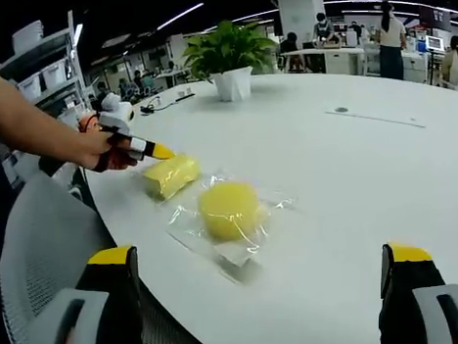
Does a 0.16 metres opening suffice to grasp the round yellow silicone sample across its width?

yes

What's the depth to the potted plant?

The depth is 0.676 metres.

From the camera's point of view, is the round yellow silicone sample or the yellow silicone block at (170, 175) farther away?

the yellow silicone block

